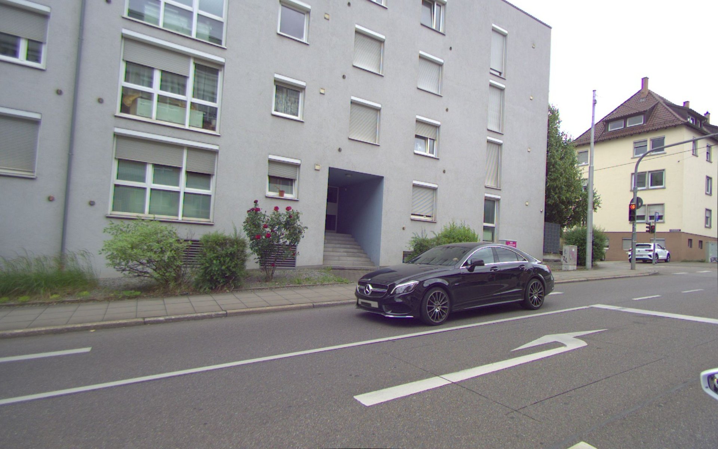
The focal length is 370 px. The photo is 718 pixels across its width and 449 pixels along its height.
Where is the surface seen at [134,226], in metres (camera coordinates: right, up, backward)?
(-5.48, 0.01, -8.88)

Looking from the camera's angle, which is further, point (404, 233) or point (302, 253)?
point (404, 233)

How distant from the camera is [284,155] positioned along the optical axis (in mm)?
12871

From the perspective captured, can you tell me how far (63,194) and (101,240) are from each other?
2244mm

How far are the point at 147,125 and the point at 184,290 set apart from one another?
5096mm

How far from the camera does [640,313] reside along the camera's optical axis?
7.05m

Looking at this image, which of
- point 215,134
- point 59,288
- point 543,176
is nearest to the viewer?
point 59,288

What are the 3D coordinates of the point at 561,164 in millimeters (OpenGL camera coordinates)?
(11416, 3458, -21090)

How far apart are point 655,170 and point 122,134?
43078mm

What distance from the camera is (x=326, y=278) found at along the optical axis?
1134 cm

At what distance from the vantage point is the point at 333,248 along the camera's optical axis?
49.9 feet

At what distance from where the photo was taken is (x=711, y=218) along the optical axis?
35.0 m

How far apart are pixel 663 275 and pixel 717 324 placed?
10.7 m

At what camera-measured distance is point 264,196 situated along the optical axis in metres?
12.5

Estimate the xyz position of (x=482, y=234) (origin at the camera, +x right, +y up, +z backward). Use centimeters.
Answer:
(609, -32, -1851)

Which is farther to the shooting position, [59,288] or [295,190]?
[295,190]

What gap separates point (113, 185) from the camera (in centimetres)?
1049

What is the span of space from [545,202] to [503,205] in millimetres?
7737

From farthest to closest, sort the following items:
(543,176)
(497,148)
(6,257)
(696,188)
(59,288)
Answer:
(696,188) → (543,176) → (497,148) → (59,288) → (6,257)

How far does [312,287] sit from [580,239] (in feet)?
49.5

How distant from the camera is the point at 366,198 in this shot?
627 inches

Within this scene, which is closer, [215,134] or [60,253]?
[60,253]

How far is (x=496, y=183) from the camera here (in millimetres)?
18765
